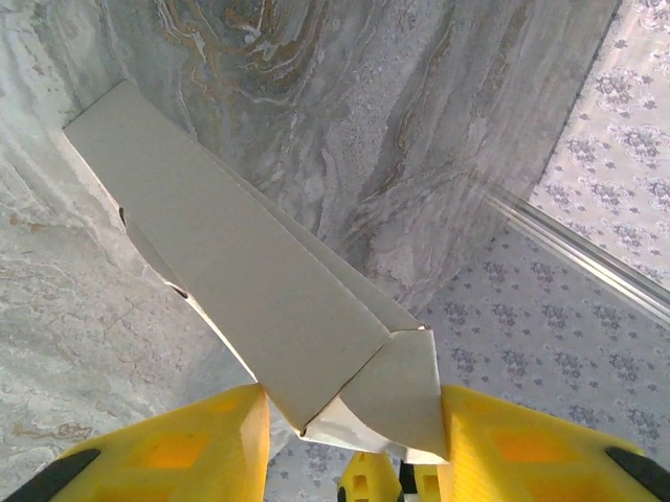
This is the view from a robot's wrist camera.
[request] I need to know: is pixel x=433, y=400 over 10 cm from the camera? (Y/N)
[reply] N
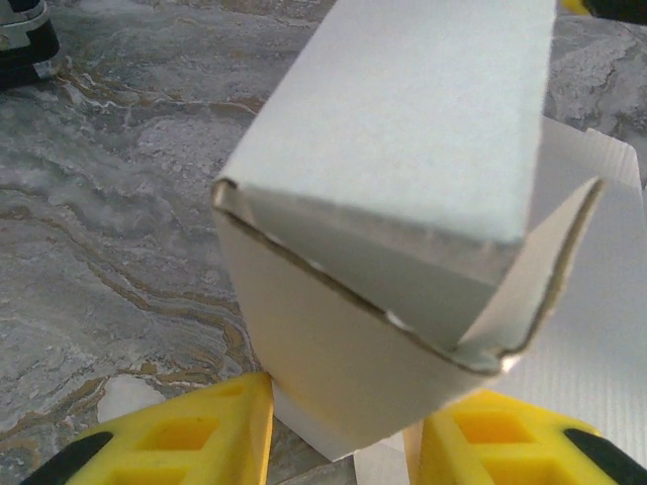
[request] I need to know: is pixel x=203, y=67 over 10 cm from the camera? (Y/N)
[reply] Y
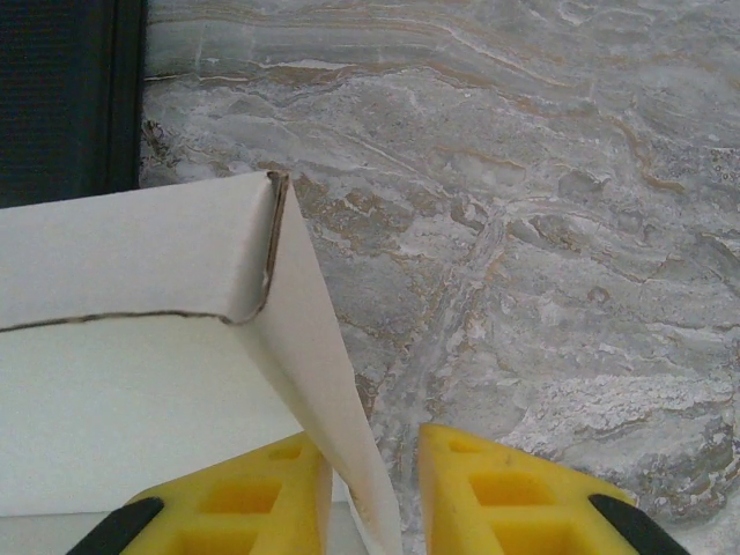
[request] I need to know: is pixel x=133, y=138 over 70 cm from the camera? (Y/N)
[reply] N
